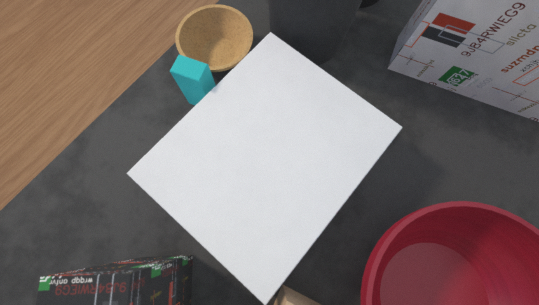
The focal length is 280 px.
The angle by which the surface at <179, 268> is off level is 90°.
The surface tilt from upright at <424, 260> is 90°.
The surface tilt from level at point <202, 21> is 59°.
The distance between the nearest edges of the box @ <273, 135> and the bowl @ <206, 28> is 1.0 cm.
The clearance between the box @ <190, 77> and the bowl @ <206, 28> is 0.9 cm.
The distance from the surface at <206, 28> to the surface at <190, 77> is 10.6 cm.
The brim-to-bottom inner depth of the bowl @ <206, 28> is 2.8 cm.
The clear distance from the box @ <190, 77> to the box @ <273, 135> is 0.7 cm.
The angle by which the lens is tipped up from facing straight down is 16°.
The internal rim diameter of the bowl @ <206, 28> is 7.5 cm.
